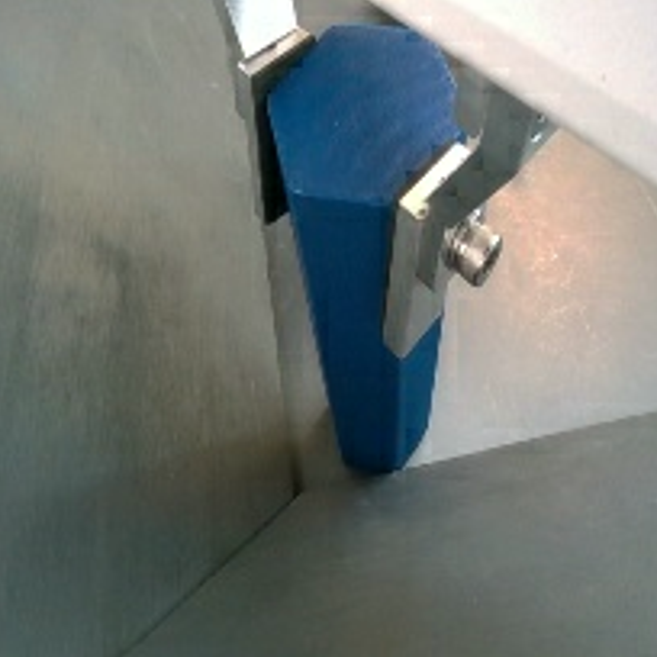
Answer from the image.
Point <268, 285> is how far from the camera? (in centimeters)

Roughly 28.1 centimeters.

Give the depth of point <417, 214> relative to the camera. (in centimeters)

Around 10.5 centimeters.

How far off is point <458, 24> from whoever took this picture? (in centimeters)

Its depth is about 8.0 centimeters.

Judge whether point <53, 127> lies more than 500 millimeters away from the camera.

no

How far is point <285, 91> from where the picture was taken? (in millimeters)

Roughly 129 millimeters from the viewpoint.

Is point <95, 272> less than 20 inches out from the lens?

yes

